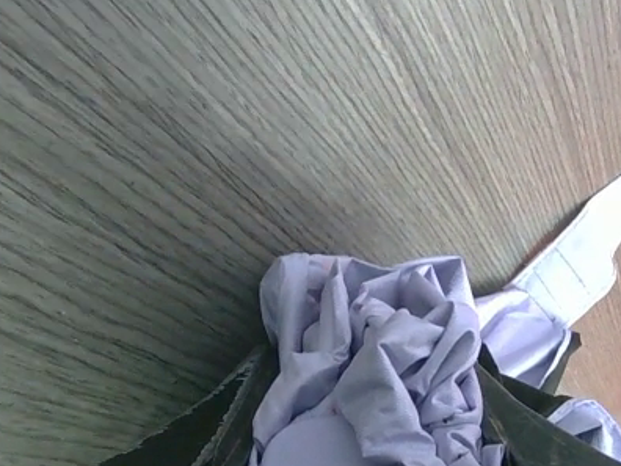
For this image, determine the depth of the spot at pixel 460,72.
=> ~15.4cm
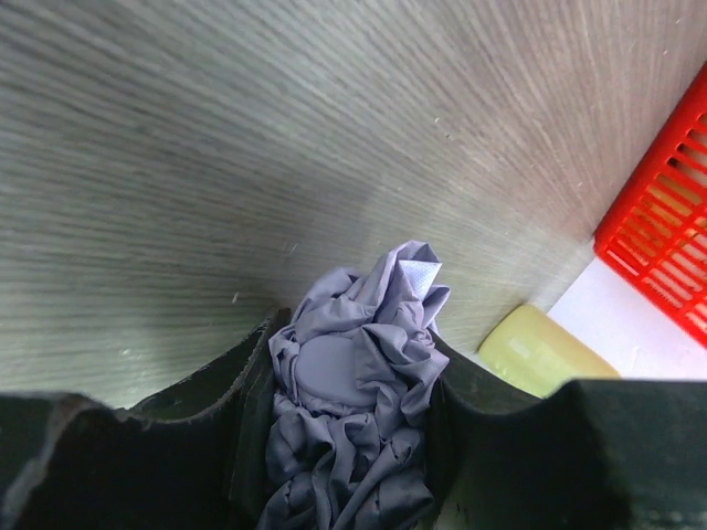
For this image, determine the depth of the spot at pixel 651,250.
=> ~43.4cm
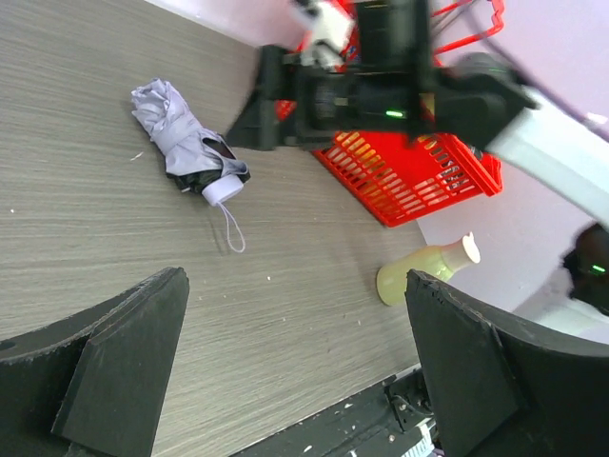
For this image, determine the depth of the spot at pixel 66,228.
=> ~38.7cm
